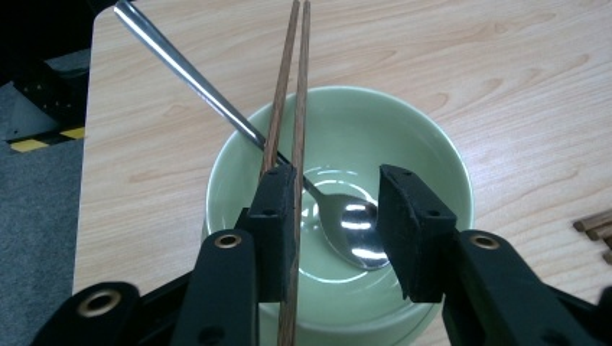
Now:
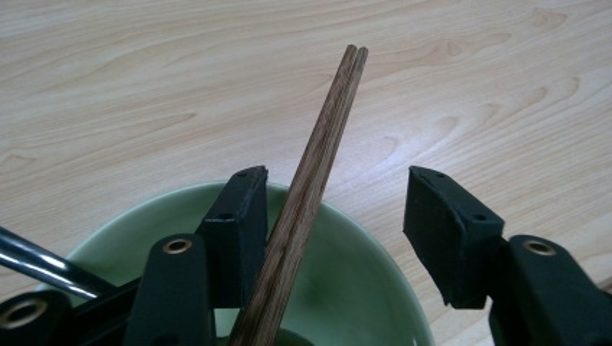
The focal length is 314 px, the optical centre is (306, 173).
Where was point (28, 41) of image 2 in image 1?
[179, 36]
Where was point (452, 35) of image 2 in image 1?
[499, 18]
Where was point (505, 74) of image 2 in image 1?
[548, 45]
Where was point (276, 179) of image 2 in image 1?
hidden
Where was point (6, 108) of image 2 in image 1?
[169, 77]
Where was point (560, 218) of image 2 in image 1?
[596, 153]
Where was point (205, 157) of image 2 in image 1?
hidden
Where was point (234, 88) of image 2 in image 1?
[320, 62]
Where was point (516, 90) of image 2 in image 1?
[558, 57]
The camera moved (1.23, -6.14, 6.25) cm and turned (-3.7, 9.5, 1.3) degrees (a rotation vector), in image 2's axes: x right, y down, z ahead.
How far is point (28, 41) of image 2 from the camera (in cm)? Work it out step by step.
In image 1: (179, 36)
Lens distortion: small
Without the rotation = (179, 36) rotated by (3.7, -9.5, -1.3) degrees = (104, 1)
Disparity in x = 104 - 28 = 76 px
Pixels from centre = 104 - 306 = -202 px
Depth = (focal length * move right - pixels from centre * move ahead) / disparity = (314 * 1.23 - (-202) * 6.25) / 76 = (386.22 - (-1262.5)) / 76 = 1648.72 / 76 = 21.7 cm
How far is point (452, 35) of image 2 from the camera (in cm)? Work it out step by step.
In image 1: (499, 18)
Lens distortion: small
Without the rotation = (499, 18) rotated by (3.7, -9.5, -1.3) degrees = (435, 2)
Disparity in y = 2 - 35 = -33 px
Pixels from centre = 2 - 173 = -171 px
Depth = (focal length * move down - pixels from centre * move ahead) / disparity = (314 * (-6.14) - (-171) * 6.25) / (-33) = (-1927.96 - (-1068.75)) / (-33) = -859.21 / (-33) = 26.0 cm
